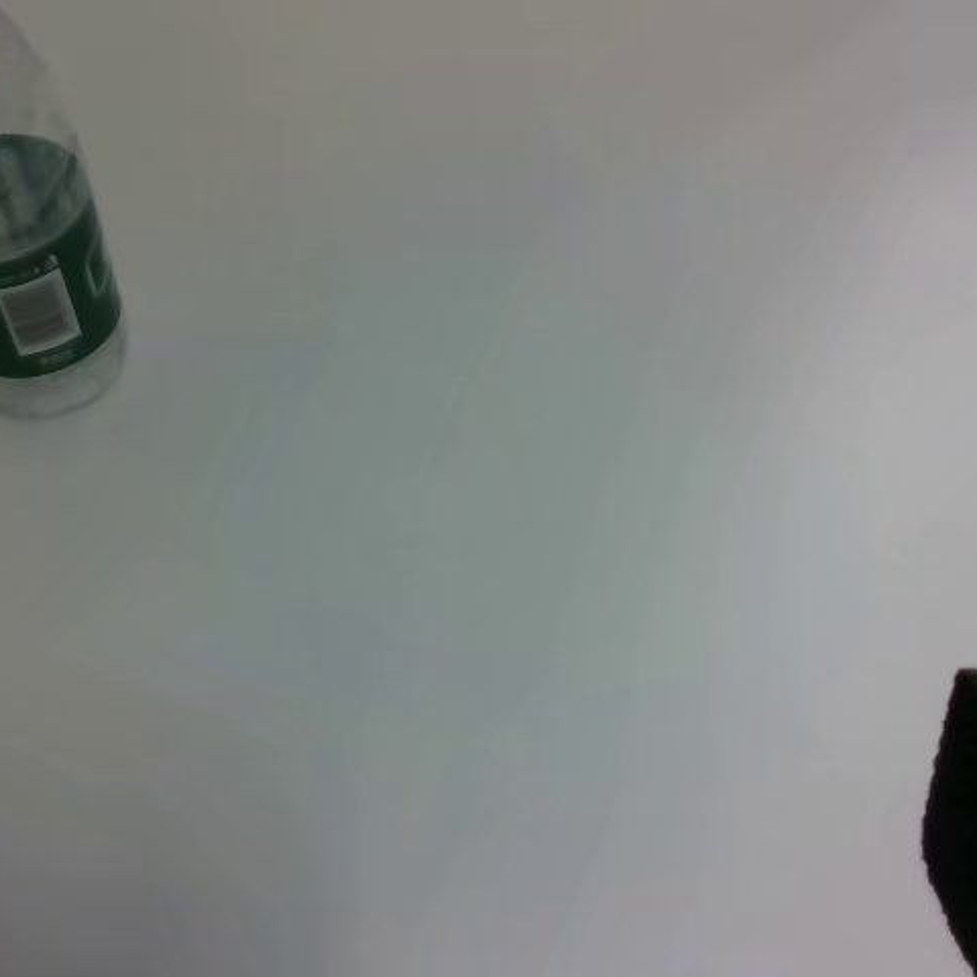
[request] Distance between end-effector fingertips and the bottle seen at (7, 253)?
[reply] I estimate 0.271 meters.
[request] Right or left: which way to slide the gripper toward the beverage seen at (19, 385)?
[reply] For the beverage seen at (19, 385), it's left.
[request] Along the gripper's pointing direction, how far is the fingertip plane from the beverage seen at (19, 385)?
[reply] That'd be 0.274 meters.
